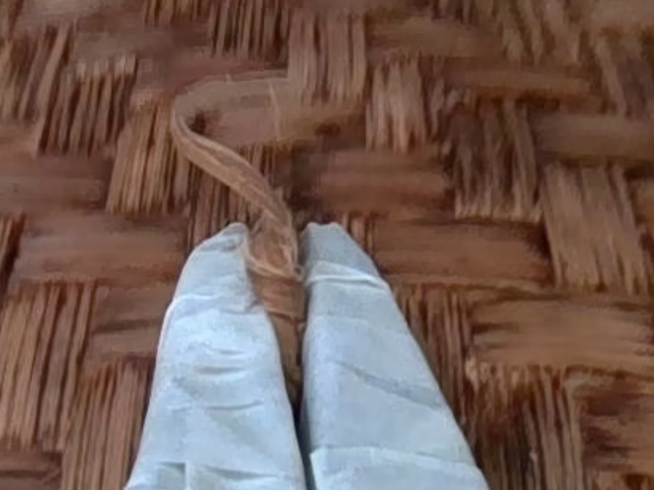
Q1. What distance is point (5, 395) from the camera at?
A1. About 141 millimeters from the camera.

Q2. What's the camera depth reading for point (11, 482)?
A2. I'd say 134 millimeters.

Q3. Which has the larger distance to the camera, point (10, 393) or point (85, 185)?
A3. Point (85, 185), it's more distant.

Q4. what depth is point (190, 212) at
A4. I'd estimate 160 millimeters.

Q5. Compute the depth of point (42, 395) in camera coordinates.
A5. Looks like 141 millimeters.

Q6. Checking: how far is point (3, 210) from my camera right now?
A6. It's about 159 millimeters away.

